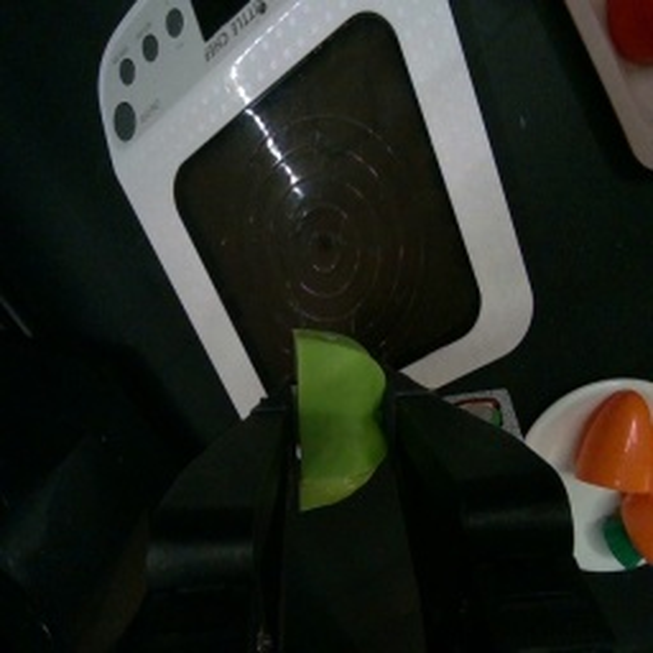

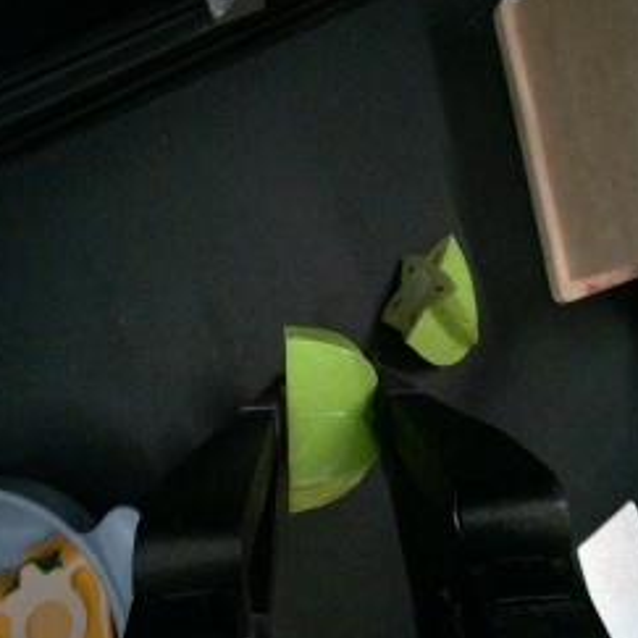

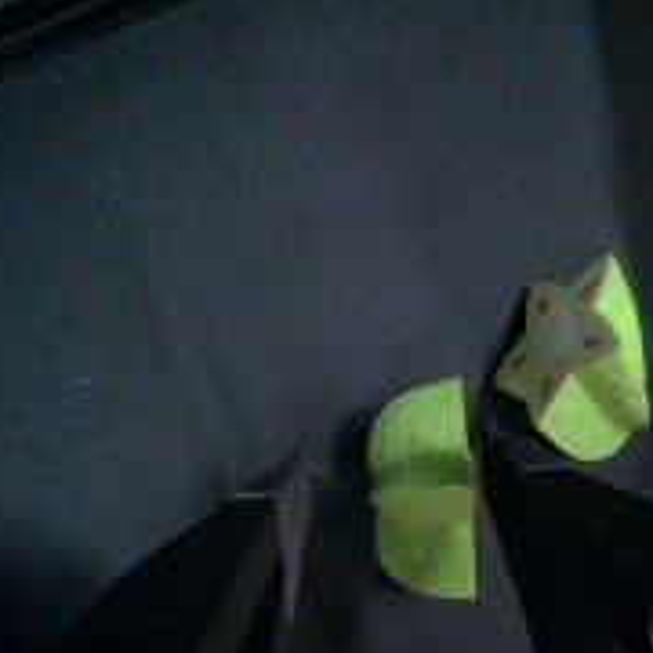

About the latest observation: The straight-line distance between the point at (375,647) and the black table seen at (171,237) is five inches.
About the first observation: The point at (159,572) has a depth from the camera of three inches.
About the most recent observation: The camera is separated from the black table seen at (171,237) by eight inches.
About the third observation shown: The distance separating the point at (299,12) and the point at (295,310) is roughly three inches.
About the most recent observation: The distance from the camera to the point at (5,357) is eight inches.
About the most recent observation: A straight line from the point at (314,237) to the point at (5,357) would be four inches long.
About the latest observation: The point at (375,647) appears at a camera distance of eight inches.
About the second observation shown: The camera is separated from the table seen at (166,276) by nine inches.
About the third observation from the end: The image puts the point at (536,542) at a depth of three inches.
